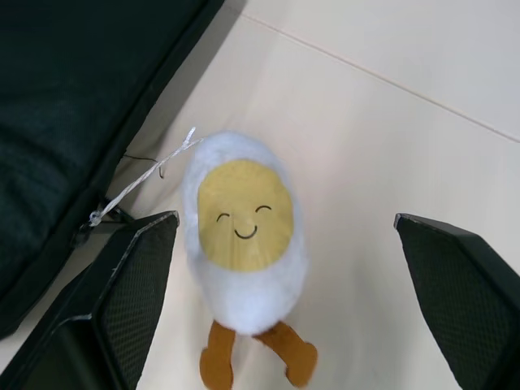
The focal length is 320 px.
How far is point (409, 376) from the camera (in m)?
0.128
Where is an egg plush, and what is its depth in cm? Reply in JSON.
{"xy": [248, 260], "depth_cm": 11.5}
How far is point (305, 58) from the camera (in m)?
0.207
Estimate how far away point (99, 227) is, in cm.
14.1
